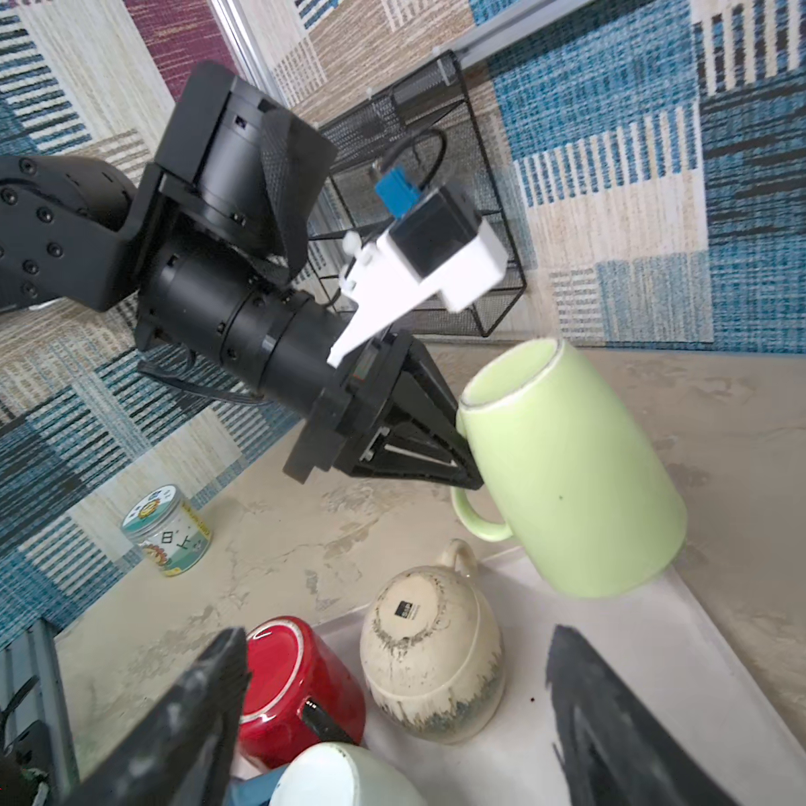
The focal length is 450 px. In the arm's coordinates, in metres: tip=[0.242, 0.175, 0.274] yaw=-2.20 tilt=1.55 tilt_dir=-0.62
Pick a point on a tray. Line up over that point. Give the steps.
Tray: pixel (655, 633)
Where the gripper would land: below the image
Offset right in the image ≈ 0.094 m
Offset up in the image ≈ 0.148 m
Image right, in the arm's axes = (cos(yaw), sin(yaw)) = (cos(-2.20), sin(-2.20)) = (-0.589, -0.808)
Image up, in the arm's axes = (-sin(yaw), cos(yaw)) = (0.808, -0.589)
Move = offset right × image right + offset up × image up = 0.094 × (-0.589, -0.808) + 0.148 × (0.808, -0.589) = (0.064, -0.163) m
Goal = tip + move = (0.242, 0.175) + (0.064, -0.163) = (0.306, 0.012) m
Length of the move = √(0.064² + (-0.163)²) = 0.175 m
Lined up to begin with (within 0.02 m)? 0.175 ≥ 0.02, so no
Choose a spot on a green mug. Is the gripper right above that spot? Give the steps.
Green mug: pixel (588, 499)
Where the gripper would land: below the image
Offset right in the image ≈ 0.064 m
Offset up in the image ≈ 0.096 m
Image right, in the arm's axes = (cos(yaw), sin(yaw)) = (cos(-2.20), sin(-2.20)) = (-0.589, -0.808)
Image up, in the arm's axes = (-sin(yaw), cos(yaw)) = (0.808, -0.589)
Move = offset right × image right + offset up × image up = 0.064 × (-0.589, -0.808) + 0.096 × (0.808, -0.589) = (0.040, -0.108) m
Goal = tip + move = (0.242, 0.175) + (0.040, -0.108) = (0.282, 0.067) m
Length of the move = √(0.040² + (-0.108)²) = 0.115 m
Lined up (within 0.02 m)? 0.115 ≥ 0.02, so no
